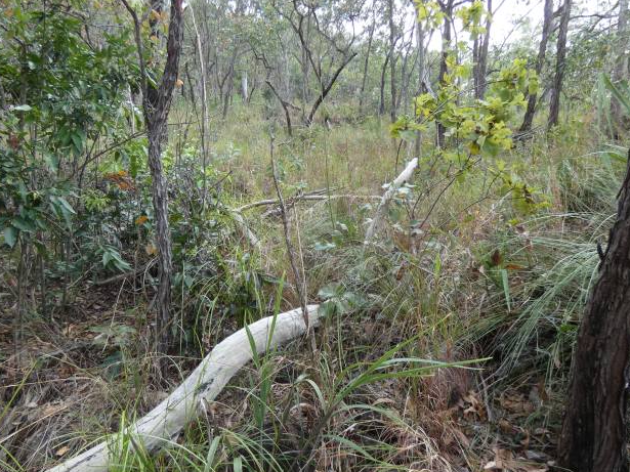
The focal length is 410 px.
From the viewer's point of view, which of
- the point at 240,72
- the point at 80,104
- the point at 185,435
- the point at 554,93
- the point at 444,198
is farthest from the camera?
the point at 240,72

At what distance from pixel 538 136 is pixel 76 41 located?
4458 mm

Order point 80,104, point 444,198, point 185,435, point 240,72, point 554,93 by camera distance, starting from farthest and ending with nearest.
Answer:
point 240,72, point 554,93, point 444,198, point 80,104, point 185,435

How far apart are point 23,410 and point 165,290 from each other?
2.63 ft

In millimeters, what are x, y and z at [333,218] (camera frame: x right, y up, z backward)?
(130, 124, -2928)

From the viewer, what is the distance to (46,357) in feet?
6.77

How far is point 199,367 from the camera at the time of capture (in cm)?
182

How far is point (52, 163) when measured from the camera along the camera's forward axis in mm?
1959

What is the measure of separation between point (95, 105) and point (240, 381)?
1.56m

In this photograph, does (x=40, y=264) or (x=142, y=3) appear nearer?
(x=40, y=264)

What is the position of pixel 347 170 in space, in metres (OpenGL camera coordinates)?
(0.37, 0.74, -4.61)

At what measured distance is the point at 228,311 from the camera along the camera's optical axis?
232 centimetres

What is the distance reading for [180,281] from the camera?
2.29 m

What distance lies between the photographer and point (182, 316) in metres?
2.15

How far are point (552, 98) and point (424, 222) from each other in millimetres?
4682

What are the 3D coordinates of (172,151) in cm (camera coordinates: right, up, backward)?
(-124, 74, -354)

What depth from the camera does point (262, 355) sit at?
2.01 m

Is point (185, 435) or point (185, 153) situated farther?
point (185, 153)

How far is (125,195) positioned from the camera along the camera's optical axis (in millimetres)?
2753

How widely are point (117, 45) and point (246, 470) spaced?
2084 mm

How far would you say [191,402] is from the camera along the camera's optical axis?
5.44 ft

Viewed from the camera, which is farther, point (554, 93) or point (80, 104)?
point (554, 93)

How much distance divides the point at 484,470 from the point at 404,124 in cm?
163
